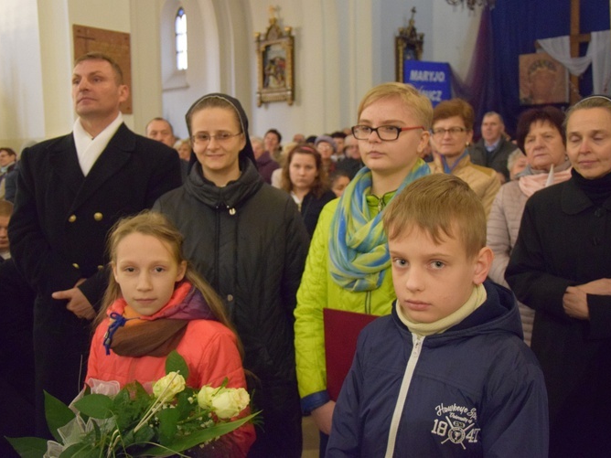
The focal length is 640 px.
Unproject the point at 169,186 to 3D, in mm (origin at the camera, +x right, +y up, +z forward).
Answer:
(-610, 189, 2883)

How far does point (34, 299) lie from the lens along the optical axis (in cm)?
326

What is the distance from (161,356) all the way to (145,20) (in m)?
6.41

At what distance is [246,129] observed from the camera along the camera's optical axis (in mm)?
2516

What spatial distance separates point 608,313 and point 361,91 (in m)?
9.01

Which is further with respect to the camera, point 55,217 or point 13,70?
point 13,70

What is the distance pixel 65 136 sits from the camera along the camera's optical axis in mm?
2910

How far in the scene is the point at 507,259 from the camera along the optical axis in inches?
120

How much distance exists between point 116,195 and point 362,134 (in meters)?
1.20

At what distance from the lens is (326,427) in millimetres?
2115

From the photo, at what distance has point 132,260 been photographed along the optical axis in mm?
2092

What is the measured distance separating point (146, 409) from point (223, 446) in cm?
41

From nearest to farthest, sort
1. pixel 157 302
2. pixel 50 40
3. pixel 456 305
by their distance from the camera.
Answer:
pixel 456 305, pixel 157 302, pixel 50 40

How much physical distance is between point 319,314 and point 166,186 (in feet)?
3.43

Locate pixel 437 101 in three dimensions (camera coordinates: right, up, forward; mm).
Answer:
(1930, 1870, 9367)

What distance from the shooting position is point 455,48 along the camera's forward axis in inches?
560

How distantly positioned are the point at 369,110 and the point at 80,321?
1.56 m

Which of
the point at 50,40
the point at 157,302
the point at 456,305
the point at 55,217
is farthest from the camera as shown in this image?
the point at 50,40

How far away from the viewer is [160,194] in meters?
2.85

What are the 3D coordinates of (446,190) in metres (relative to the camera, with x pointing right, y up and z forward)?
(0.36, 0.10, 1.62)

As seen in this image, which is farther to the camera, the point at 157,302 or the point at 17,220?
the point at 17,220

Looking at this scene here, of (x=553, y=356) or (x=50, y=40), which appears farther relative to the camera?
(x=50, y=40)

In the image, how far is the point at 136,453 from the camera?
153cm
